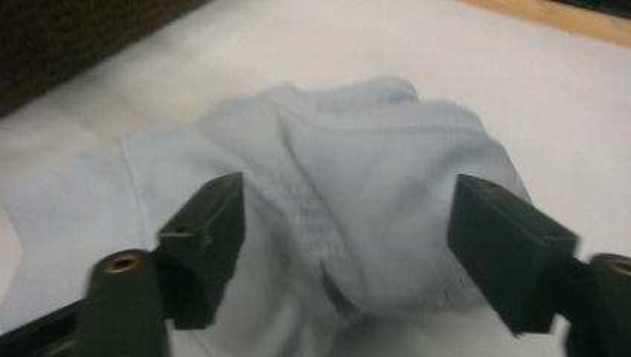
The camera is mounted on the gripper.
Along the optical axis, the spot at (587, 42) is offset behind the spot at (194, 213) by 0.232 m.
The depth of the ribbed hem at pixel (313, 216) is 0.164 m.
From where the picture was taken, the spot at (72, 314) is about 0.063 m away.
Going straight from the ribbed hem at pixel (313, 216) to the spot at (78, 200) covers 0.126 m.
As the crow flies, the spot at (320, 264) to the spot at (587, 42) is 0.348 m.
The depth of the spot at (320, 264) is 0.151 m.
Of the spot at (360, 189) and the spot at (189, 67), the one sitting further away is the spot at (189, 67).
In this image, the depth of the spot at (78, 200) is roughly 0.171 m.
